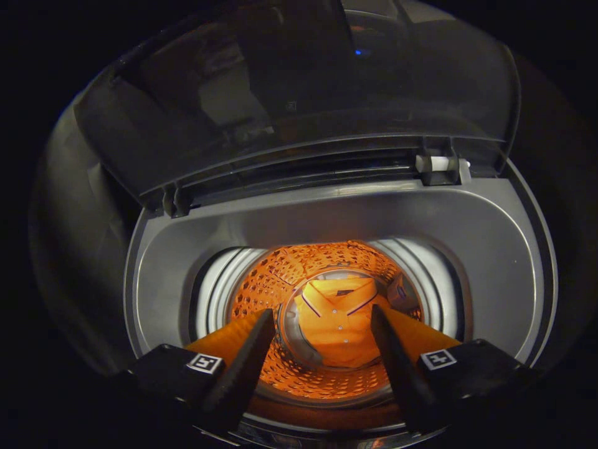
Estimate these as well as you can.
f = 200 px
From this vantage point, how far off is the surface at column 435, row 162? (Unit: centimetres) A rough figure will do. approximately 10 cm
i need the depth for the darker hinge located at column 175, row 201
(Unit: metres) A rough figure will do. approximately 0.16 m
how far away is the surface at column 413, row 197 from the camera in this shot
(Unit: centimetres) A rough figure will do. approximately 11 cm
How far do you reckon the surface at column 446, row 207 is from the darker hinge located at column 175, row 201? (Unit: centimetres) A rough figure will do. approximately 22 cm
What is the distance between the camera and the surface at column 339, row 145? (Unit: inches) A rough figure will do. approximately 5 in
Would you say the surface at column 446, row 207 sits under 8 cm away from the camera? no
